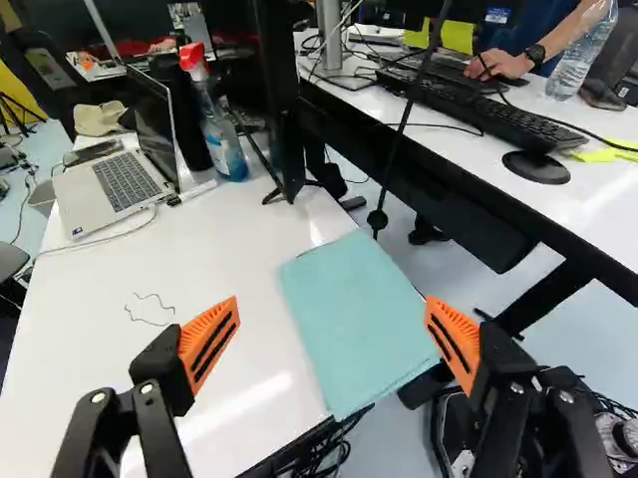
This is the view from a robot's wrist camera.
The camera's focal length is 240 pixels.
Operator: Which has the larger distance to the camera, the white table at pixel column 234, row 269 or the folded pale green towel at pixel column 358, row 321?
Robot: the white table
Operator: Between point column 409, row 447 and the open laptop at pixel column 118, row 185, which is further from where the shot was taken?
Robot: point column 409, row 447
Operator: Looking at this photo, is point column 325, row 123 farther from the camera than point column 101, row 46?
Robot: no
Operator: Now find how far the white table at pixel column 234, row 269 is from the folded pale green towel at pixel column 358, row 321. Roughly is fine.
Robot: 0.23 meters
Operator: From where this photo was taken, how far away is point column 475, row 270? Roughly is fine.
Robot: 1.36 meters
Operator: Hey, which is nearer the camera, point column 136, row 286 or the blue spray bottle at pixel column 222, row 133?
Robot: point column 136, row 286
Operator: the depth at point column 313, row 260? Roughly is fine.
Robot: 0.42 meters
